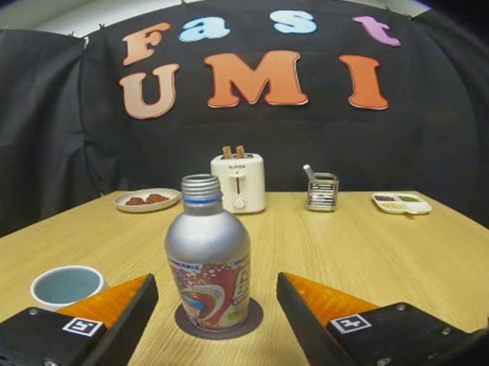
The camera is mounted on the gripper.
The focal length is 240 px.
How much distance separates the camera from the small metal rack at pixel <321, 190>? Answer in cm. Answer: 58.1
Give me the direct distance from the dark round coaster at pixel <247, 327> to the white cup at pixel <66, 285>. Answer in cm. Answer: 20.0
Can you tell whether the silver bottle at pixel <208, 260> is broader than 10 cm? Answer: no
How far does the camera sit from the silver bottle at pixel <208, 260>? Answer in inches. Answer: 6.6
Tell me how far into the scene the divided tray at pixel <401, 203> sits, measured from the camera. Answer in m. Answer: 0.498
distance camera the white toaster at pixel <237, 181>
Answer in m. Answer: 0.625
